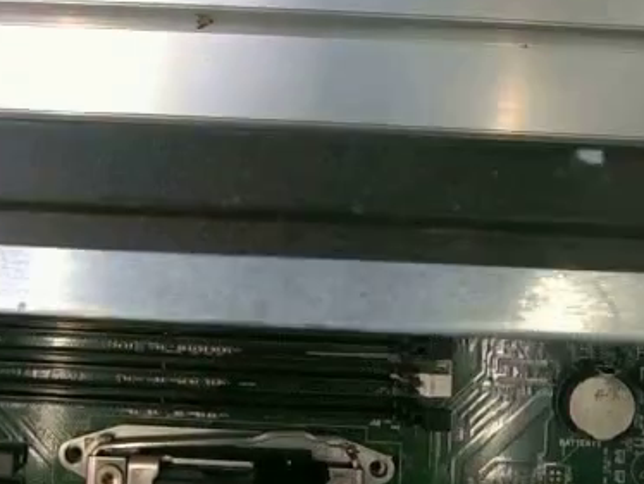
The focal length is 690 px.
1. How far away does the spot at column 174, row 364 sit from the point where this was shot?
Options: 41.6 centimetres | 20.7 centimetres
20.7 centimetres
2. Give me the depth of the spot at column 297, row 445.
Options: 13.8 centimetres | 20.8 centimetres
20.8 centimetres
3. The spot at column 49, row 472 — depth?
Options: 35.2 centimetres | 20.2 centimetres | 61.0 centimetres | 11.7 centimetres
20.2 centimetres
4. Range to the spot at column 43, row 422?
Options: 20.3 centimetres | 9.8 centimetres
20.3 centimetres
